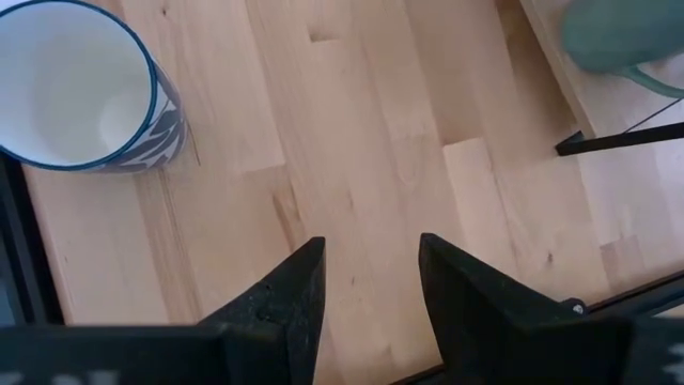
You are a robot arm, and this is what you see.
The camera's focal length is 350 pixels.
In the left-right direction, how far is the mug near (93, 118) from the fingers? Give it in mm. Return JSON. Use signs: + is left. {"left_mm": 204}
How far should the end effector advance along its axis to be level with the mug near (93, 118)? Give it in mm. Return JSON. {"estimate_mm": 174}
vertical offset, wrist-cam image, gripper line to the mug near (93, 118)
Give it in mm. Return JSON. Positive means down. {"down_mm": -16}
